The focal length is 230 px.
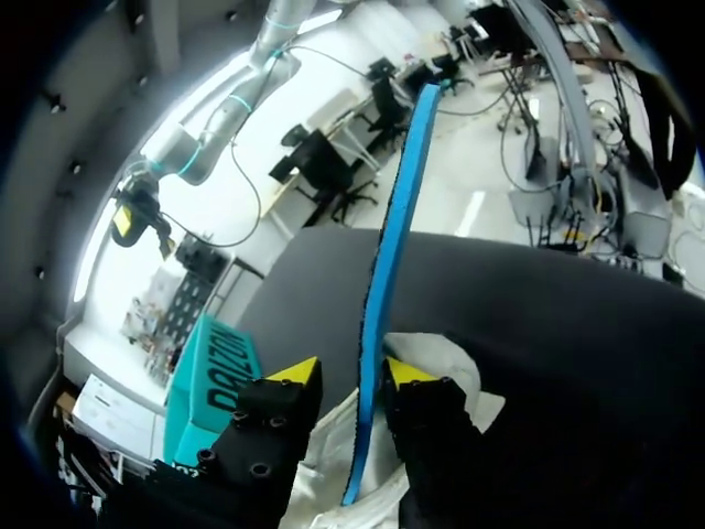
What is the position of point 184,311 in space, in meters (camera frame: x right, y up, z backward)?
(-1.936, -0.458, -2.109)

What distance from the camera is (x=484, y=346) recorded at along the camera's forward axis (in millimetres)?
187

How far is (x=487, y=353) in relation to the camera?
0.595 feet

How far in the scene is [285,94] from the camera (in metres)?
2.510

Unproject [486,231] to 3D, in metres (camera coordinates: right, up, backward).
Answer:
(0.739, 0.220, -1.146)

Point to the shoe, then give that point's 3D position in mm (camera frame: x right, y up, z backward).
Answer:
(468, 369), at (76, -65, -131)

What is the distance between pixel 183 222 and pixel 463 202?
2930 millimetres

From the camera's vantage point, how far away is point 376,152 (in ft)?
10.468

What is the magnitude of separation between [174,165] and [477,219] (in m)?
1.439

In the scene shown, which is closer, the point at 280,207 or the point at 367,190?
the point at 367,190

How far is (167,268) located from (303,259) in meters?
2.429

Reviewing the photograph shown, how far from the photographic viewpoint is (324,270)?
0.503 meters

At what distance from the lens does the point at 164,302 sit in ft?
6.640

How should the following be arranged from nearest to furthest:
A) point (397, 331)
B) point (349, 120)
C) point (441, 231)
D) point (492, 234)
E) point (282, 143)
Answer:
1. point (397, 331)
2. point (492, 234)
3. point (441, 231)
4. point (282, 143)
5. point (349, 120)

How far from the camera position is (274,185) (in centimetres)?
272.2

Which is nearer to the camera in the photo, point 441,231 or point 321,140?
point 441,231

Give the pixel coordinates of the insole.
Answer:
[388,277]

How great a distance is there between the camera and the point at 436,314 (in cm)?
24.9

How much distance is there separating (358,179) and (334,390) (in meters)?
3.046
